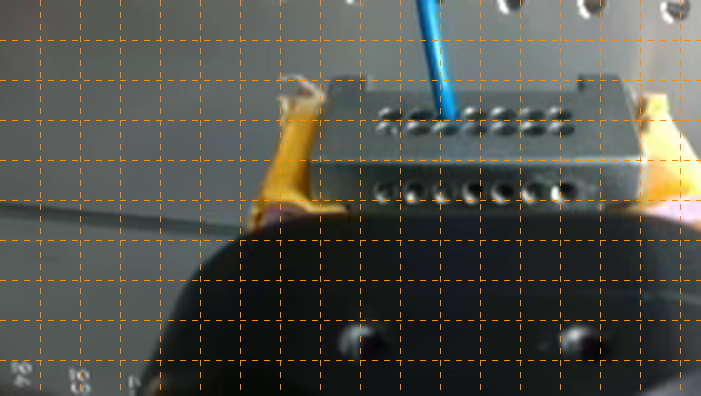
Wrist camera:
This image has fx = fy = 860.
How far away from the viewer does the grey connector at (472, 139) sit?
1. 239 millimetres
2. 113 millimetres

2

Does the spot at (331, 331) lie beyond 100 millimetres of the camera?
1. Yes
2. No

2

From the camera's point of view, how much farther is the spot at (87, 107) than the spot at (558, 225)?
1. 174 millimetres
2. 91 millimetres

1

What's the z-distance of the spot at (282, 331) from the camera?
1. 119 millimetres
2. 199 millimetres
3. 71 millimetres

3

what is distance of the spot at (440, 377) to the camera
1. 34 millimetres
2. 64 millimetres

2

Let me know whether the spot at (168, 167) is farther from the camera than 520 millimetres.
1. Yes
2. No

2

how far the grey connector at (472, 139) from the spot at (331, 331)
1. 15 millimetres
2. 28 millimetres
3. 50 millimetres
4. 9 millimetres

3

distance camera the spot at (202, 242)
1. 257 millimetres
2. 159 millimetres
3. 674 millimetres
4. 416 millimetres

1

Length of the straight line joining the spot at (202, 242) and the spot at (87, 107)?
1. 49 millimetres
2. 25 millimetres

1

